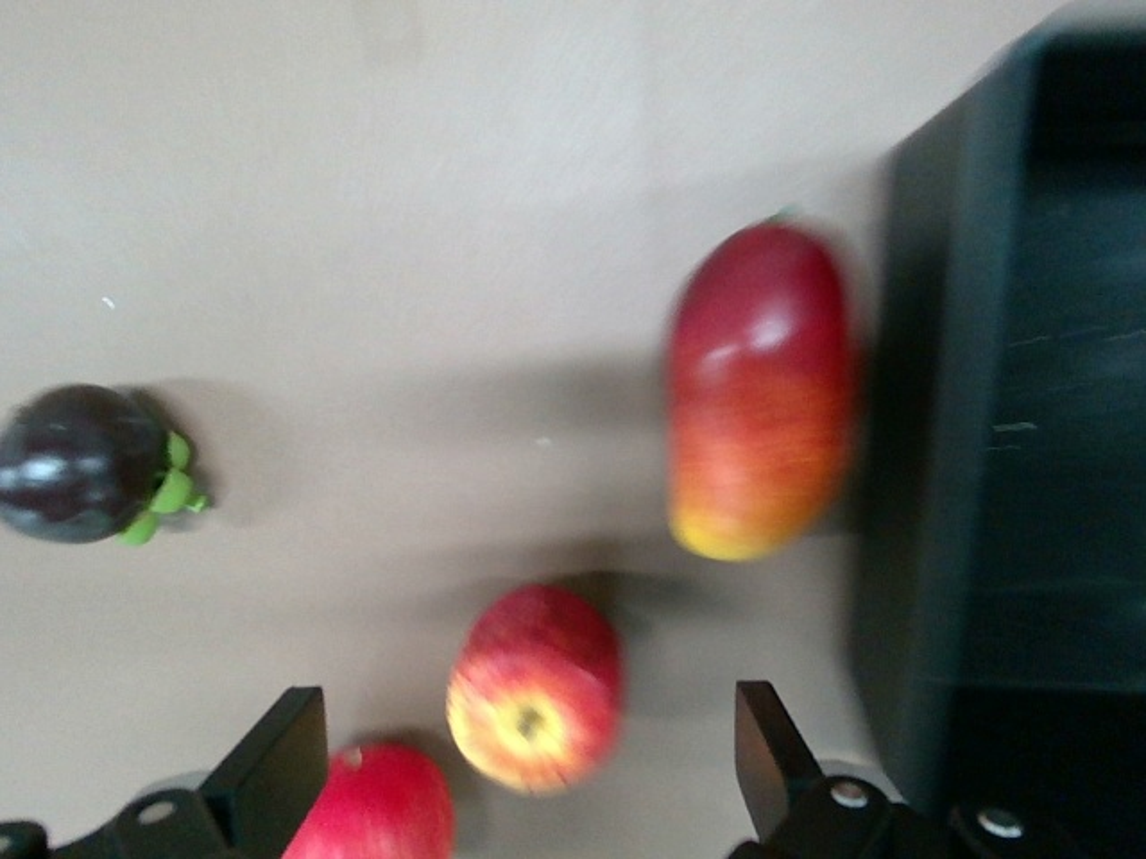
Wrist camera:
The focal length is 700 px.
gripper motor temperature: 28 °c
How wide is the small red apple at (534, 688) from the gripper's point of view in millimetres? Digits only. 65
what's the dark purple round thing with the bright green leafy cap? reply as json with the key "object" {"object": "mangosteen"}
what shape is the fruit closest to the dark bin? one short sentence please it's a long, rounded oval.
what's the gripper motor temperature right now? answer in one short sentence the gripper motor is at 28 °c.
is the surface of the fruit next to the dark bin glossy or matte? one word glossy
